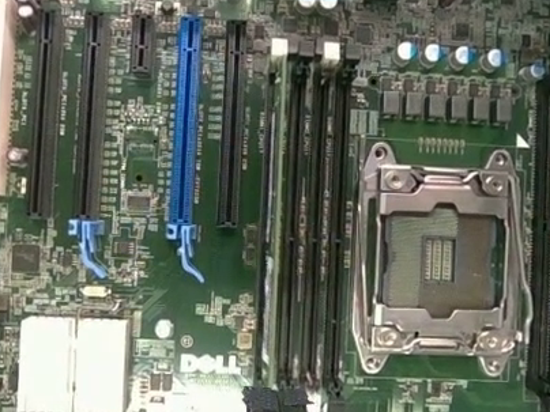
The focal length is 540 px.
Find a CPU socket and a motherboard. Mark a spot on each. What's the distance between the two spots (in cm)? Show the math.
CPU socket: at (440, 278), depth ≈ 24.2 cm
Motherboard: at (293, 158), depth ≈ 24.2 cm
Gap in the image plane ≈ 8.6 cm
Depth gap = 24.2 - 24.2 = 0.0 cm
Distance = √(gap in the image plane² + depth gap²) = √(8.6² + 0.0²) = 8.6 cm
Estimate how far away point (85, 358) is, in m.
0.23
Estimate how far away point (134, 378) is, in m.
0.24
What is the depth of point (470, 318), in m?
0.24
